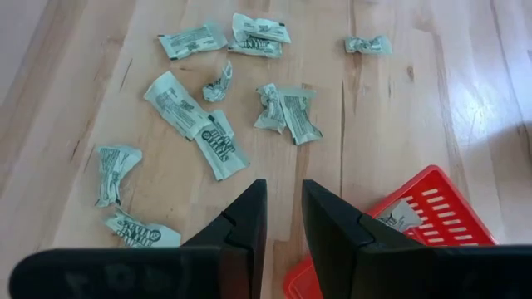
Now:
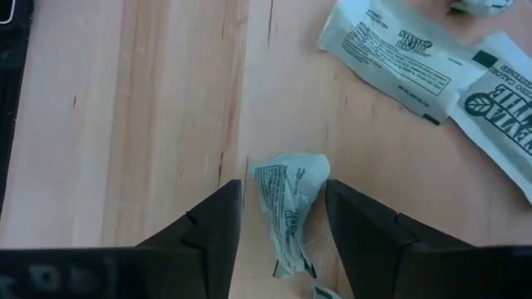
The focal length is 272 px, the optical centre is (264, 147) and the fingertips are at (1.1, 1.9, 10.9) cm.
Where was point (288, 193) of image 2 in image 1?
[117, 163]
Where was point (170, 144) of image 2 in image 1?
[44, 131]
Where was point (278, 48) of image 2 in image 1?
[124, 94]
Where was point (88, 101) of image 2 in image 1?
out of view
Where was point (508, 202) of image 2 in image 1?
[209, 177]
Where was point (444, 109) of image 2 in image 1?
[192, 134]
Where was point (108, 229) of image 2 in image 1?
out of view
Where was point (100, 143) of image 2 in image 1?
out of view
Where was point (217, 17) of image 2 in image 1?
[94, 70]
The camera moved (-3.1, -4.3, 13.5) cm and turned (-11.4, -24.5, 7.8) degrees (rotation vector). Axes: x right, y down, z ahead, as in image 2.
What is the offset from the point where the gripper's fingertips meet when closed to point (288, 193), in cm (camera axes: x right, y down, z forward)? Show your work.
Match in image 1: (117, 163)
Lens distortion: small
Without the rotation = (117, 163) rotated by (11.4, 24.5, -7.8) degrees = (245, 119)
Parallax in y = 119 - 193 = -74 px
Pixels from centre = 119 - 147 = -28 px
Depth = (focal length · move down - pixels from centre · move ahead) / parallax = (272 · (-4.3) - (-28) · 13.5) / (-74) = (-1169.6 - (-378)) / (-74) = -791.6 / (-74) = 10.7 cm
Right of the camera = (x - centre x) · depth / focal length = (288 - 264) · 10.7 / 272 = 0.9 cm
Down from the camera = (y - centre y) · depth / focal length = (193 - 147) · 10.7 / 272 = 1.8 cm
Offset = (right, down, depth) - fingertips = (0.9, 1.8, 10.7) - (1.1, 1.9, 10.9) = (-0.2, -0.1, -0.2) cm
Would closing now pinch that exact spot? yes
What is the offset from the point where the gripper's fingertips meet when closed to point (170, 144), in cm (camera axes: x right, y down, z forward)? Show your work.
Match in image 1: (44, 131)
Lens distortion: small
Without the rotation = (44, 131) rotated by (11.4, 24.5, -7.8) degrees = (188, 102)
Parallax in y = 102 - 144 = -42 px
Pixels from centre = 102 - 147 = -45 px
Depth = (focal length · move down - pixels from centre · move ahead) / parallax = (272 · (-4.3) - (-45) · 13.5) / (-42) = (-1169.6 - (-607.5)) / (-42) = -562.1 / (-42) = 13.4 cm
Right of the camera = (x - centre x) · depth / focal length = (170 - 264) · 13.4 / 272 = -4.6 cm
Down from the camera = (y - centre y) · depth / focal length = (144 - 147) · 13.4 / 272 = -0.1 cm
Offset = (right, down, depth) - fingertips = (-4.6, -0.1, 13.4) - (1.1, 1.9, 10.9) = (-5.7, -2.0, 2.5) cm
Would closing now pinch that exact spot? no
